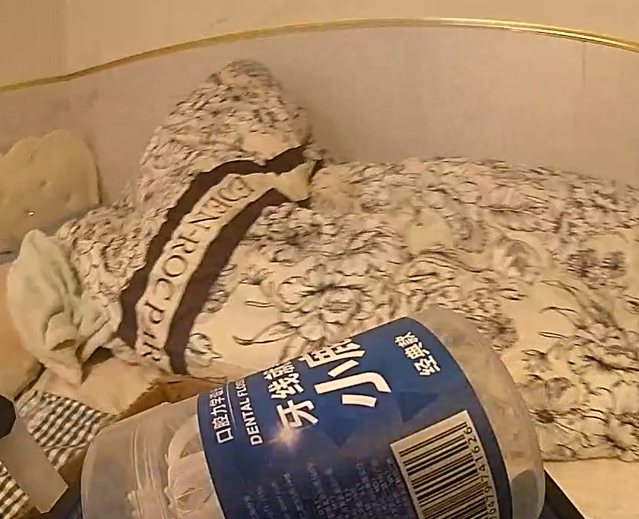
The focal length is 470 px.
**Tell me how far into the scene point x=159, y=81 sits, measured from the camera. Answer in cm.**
142.8 cm.

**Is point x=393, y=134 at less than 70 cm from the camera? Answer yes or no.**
No.

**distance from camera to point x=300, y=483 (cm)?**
7.5 cm.

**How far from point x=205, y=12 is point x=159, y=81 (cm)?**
28.6 cm.

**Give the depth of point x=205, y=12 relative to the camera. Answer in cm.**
128.1 cm.

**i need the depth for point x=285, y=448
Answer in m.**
0.079 m.

